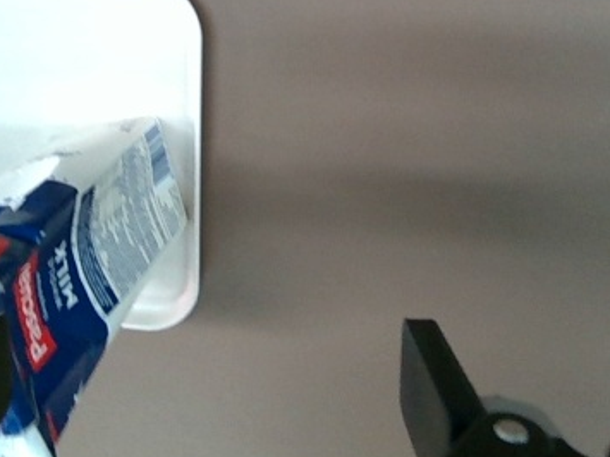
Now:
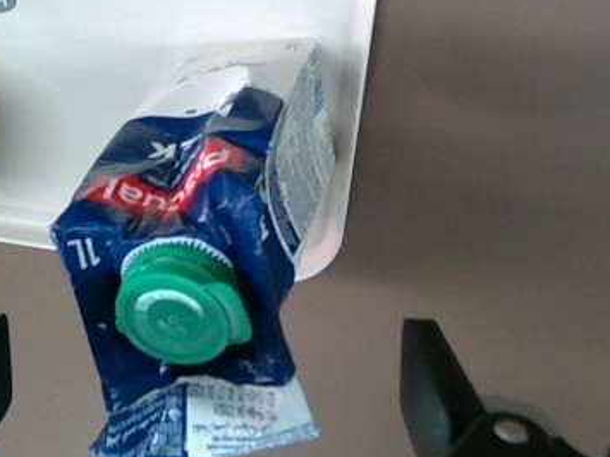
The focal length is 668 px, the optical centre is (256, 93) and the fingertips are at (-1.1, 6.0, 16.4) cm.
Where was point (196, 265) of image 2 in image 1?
out of view
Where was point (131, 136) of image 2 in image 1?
out of view
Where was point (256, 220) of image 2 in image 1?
out of view
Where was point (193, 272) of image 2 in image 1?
out of view
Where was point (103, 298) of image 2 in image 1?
out of view
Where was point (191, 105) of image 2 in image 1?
[8, 194]
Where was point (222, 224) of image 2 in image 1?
out of view
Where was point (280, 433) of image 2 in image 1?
out of view
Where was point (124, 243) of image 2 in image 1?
out of view
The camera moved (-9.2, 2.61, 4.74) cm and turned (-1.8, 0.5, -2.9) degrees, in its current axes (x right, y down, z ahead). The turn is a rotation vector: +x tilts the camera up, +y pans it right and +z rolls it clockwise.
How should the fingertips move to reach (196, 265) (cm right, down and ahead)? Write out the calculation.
Same point in image 1: out of view, so can't triangulate
Depth ~ 16.7 cm
Right of the camera = (x - centre x) * depth / focal length = (196 - 256) * 16.7 / 668 = -1.5 cm
Down from the camera = (y - centre y) * depth / focal length = (265 - 93) * 16.7 / 668 = 4.3 cm
Offset = (right, down, depth) - fingertips = (-1.5, 4.3, 16.7) - (-1.1, 6.0, 16.4) = (-0.4, -1.7, 0.3) cm
Between the fingers? maybe
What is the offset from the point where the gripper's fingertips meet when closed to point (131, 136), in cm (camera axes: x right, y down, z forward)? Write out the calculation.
Same point in image 1: out of view, so can't triangulate
Depth ~ 24.3 cm
Right of the camera = (x - centre x) * depth / focal length = (131 - 256) * 24.3 / 668 = -4.5 cm
Down from the camera = (y - centre y) * depth / focal length = (136 - 93) * 24.3 / 668 = 1.6 cm
Offset = (right, down, depth) - fingertips = (-4.5, 1.6, 24.3) - (-1.1, 6.0, 16.4) = (-3.4, -4.4, 7.9) cm
Between the fingers? no
